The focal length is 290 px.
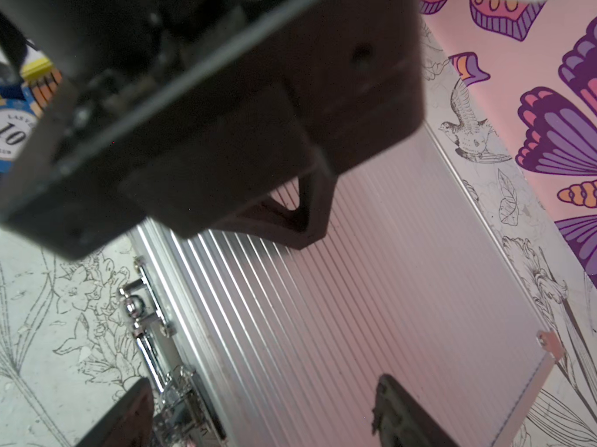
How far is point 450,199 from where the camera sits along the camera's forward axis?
0.209 meters

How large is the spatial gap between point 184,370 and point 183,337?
0.016 meters

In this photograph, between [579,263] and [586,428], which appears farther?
[579,263]

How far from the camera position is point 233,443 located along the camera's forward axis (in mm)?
107

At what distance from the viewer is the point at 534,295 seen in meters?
0.330

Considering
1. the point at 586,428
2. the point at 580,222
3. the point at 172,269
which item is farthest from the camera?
the point at 580,222

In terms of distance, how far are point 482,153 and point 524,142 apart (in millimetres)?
89

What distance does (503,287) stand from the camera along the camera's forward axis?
20.7cm

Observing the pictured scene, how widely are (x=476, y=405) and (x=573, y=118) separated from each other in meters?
0.358

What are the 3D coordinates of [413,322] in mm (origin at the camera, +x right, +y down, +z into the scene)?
(60, 49, 164)

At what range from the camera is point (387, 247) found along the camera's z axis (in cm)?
17.0

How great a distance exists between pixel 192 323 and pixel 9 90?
0.146m

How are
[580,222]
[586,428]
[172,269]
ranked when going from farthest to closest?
[580,222], [586,428], [172,269]

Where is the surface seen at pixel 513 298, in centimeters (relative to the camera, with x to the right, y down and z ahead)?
(13.8, 4.6, 20.8)

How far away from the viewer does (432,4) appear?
0.421m

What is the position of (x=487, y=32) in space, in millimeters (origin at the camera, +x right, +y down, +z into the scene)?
(229, -219, 395)

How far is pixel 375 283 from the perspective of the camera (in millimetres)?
159

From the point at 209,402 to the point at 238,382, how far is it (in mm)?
13

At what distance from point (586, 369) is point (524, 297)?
0.672ft

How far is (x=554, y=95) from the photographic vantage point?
0.376 m

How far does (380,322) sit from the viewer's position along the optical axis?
0.504ft

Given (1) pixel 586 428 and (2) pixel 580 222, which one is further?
(2) pixel 580 222

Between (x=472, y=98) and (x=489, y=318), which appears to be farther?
(x=472, y=98)
